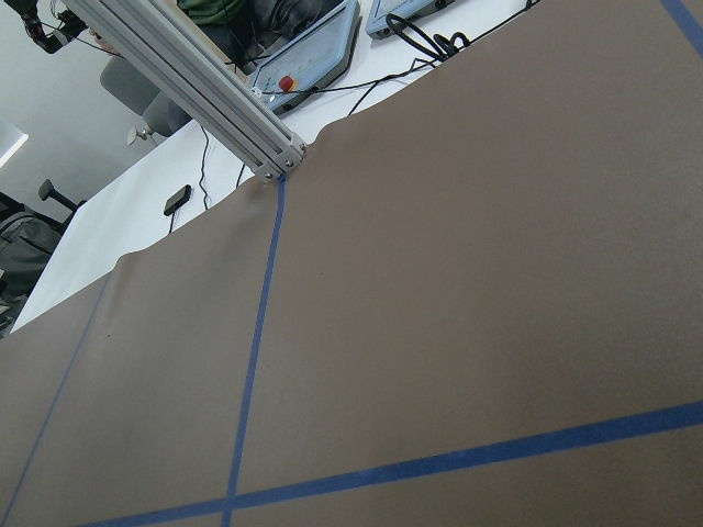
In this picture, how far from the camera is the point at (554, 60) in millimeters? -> 419
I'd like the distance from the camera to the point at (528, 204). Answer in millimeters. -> 354
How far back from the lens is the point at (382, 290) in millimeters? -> 400
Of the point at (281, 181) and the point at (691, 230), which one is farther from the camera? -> point at (281, 181)
